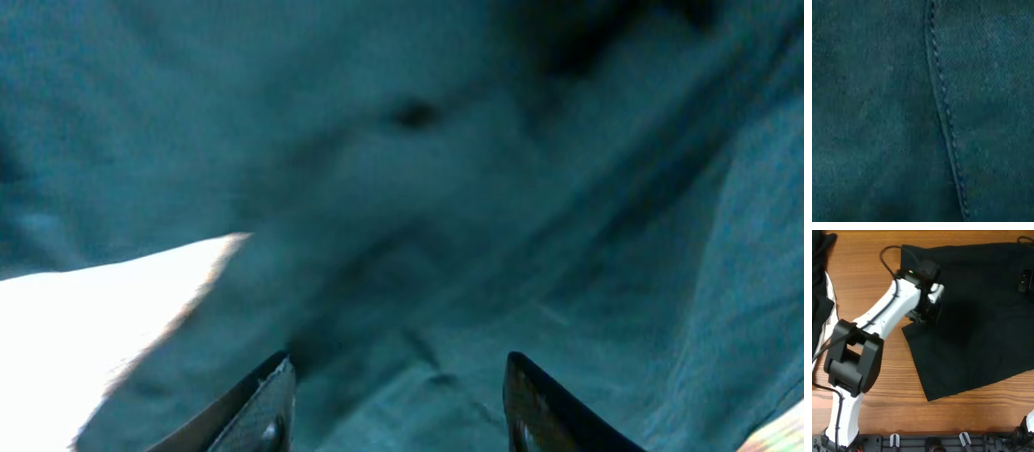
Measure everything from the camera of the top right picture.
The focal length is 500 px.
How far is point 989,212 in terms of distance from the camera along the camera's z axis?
135mm

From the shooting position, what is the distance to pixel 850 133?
136mm

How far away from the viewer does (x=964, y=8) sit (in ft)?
0.417

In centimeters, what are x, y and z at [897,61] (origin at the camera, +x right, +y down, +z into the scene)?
(-0.7, -1.3, 13.2)

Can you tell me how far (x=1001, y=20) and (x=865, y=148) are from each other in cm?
5.0

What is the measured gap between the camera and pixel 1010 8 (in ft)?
0.413

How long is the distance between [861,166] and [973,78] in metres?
0.040

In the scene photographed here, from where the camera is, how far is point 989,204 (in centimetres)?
13.4

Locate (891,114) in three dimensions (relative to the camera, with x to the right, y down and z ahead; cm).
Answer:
(-0.9, 0.1, 13.4)

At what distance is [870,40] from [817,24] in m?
0.016

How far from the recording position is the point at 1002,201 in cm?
13.4

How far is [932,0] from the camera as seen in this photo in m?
0.128

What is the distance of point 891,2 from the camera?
0.429 ft

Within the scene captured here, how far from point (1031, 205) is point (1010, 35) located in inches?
1.77

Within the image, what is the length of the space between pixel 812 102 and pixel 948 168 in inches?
1.63

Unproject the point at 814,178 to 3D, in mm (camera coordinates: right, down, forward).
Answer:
(-31, 19, 139)

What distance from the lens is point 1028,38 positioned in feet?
0.414
